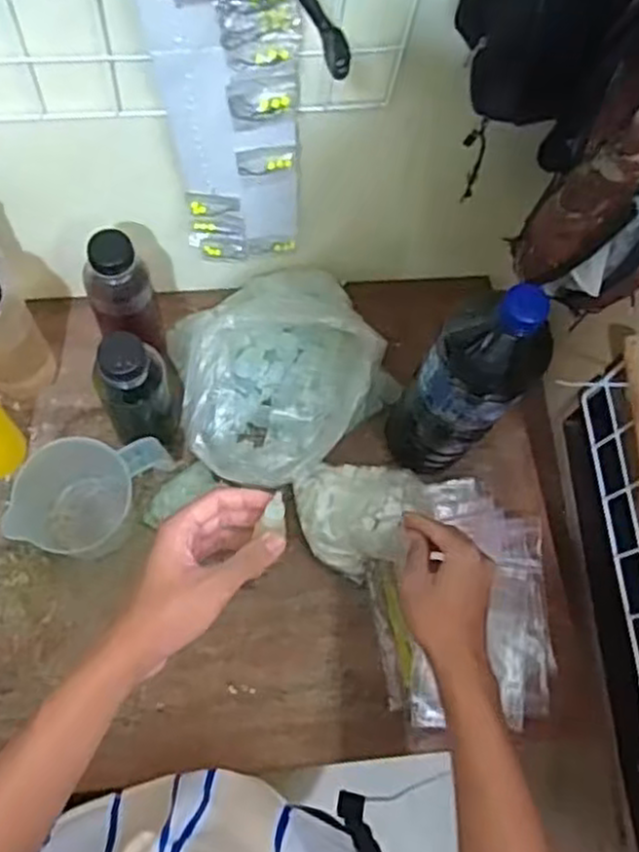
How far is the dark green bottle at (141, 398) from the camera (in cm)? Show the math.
Edge pixels: (127, 332), (127, 445)
Physical size ≈ 10.5 cm
Apparent size = 445 − 332 = 113 px
Focal length ≈ 740 px
Depth = focal length × physical size / apparent size = 740 × 10.5 / 113 = 68.8 cm
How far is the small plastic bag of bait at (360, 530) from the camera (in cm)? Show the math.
Edge pixels: (295, 508), (429, 508)
Physical size ≈ 12.9 cm
Apparent size = 429 − 295 = 134 px
Depth = focal length × physical size / apparent size = 740 × 12.9 / 134 = 71.2 cm
